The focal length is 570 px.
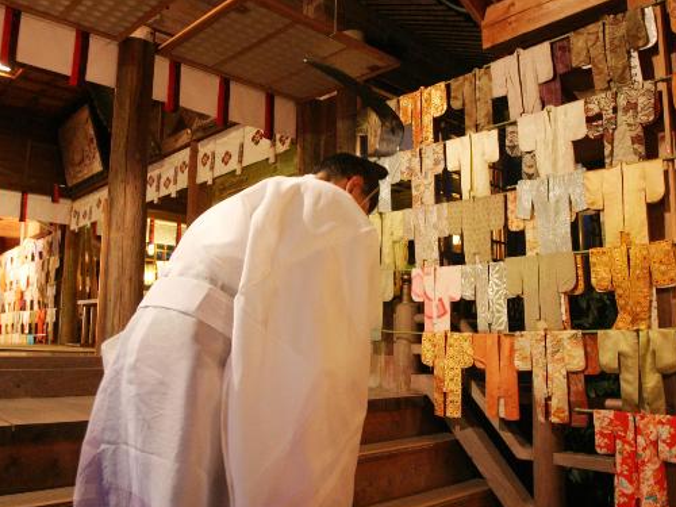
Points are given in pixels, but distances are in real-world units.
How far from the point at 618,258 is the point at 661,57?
1.67 meters

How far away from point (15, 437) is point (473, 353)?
3663 millimetres

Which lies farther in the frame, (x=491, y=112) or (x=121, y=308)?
(x=121, y=308)

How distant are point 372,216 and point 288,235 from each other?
4610 millimetres

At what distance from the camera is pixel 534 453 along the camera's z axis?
4882mm

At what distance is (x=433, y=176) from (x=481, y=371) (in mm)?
2040

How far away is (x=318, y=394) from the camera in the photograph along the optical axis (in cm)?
163

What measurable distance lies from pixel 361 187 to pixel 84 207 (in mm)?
12139

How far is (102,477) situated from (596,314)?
5.45m

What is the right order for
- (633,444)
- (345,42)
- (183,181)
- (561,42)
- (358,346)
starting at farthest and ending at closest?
(183,181), (345,42), (561,42), (633,444), (358,346)

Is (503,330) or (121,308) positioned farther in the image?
(121,308)

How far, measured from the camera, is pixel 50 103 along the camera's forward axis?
41.1 ft

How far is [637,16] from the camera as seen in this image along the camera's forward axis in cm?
456

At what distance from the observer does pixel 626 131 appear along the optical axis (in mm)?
4518

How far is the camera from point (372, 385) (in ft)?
20.6

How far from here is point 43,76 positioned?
11.2 m

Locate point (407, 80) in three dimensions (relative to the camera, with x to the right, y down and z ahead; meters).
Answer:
(1.01, -2.52, 8.26)

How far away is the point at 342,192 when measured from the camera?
1958 millimetres

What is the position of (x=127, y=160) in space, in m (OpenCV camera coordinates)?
(-2.51, -1.12, 6.89)

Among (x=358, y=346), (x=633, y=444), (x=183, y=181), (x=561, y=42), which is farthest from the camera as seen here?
(x=183, y=181)

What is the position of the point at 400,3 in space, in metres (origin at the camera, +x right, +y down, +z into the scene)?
(0.82, -3.27, 7.41)

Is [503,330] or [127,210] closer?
[503,330]

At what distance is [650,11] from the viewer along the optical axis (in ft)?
14.8
